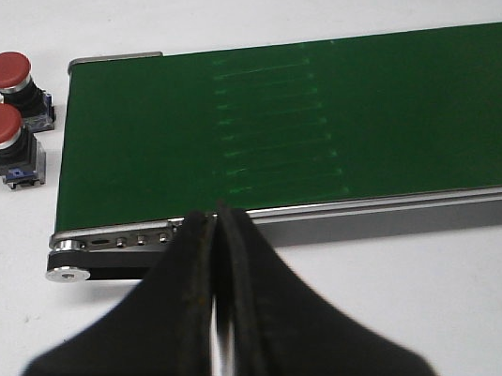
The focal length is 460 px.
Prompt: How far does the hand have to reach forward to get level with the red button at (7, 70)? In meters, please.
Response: around 0.277 meters

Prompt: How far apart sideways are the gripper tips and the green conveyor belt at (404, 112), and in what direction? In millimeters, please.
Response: right: 148 millimeters

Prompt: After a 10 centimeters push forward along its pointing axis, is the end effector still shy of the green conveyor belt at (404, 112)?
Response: yep

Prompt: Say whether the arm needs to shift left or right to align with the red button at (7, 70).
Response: left

